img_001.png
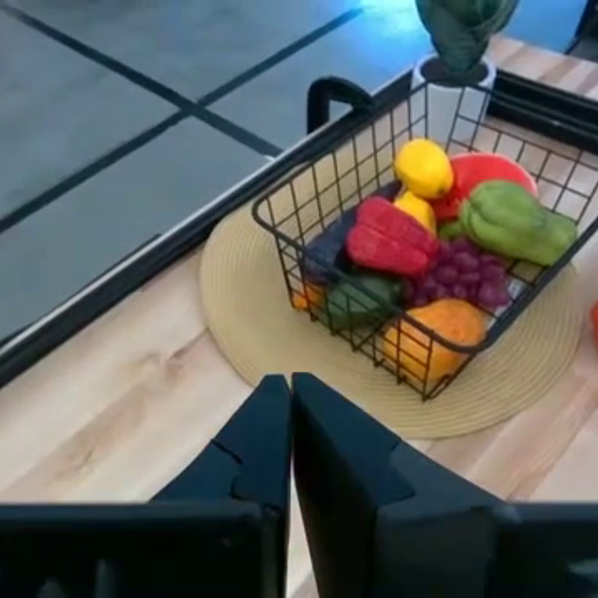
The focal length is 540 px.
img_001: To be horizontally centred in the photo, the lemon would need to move left.
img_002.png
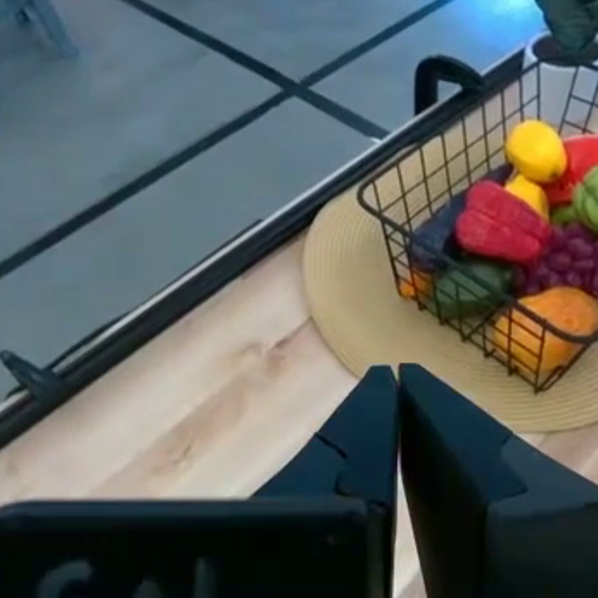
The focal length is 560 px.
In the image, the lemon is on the right.
